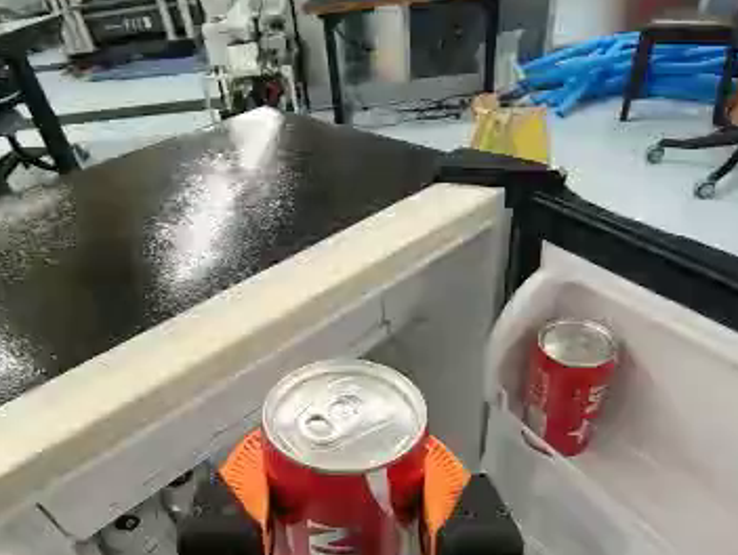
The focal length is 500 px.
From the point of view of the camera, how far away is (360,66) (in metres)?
3.480

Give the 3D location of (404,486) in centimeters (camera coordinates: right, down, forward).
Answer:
(1.2, 6.9, 15.7)

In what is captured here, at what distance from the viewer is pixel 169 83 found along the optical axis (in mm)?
4718

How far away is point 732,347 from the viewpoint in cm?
29.5

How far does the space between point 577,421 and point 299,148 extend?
367 mm

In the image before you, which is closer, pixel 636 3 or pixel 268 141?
pixel 268 141

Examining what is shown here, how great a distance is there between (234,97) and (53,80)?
352.4 centimetres

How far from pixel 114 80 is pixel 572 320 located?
5607 mm

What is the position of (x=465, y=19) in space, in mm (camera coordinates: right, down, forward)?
(560, -1479, 3295)

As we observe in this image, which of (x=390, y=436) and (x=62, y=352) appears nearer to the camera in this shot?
(x=390, y=436)

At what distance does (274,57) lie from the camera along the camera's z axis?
9.822 ft

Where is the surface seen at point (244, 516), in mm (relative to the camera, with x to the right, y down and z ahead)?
(-35, 67, 131)

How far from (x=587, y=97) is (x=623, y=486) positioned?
3.352 m

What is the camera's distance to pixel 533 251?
41.6 centimetres

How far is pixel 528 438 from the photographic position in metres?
0.396

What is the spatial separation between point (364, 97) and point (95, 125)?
201.2 centimetres

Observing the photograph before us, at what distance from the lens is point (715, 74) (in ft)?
9.733

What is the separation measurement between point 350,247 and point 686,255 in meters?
0.209

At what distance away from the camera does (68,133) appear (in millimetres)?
3819

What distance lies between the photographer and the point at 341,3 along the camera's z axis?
9.740ft

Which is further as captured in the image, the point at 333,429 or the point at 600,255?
the point at 600,255

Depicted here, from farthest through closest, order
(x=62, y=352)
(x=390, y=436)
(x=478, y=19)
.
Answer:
(x=478, y=19) → (x=62, y=352) → (x=390, y=436)

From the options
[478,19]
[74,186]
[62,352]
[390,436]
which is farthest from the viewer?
[478,19]
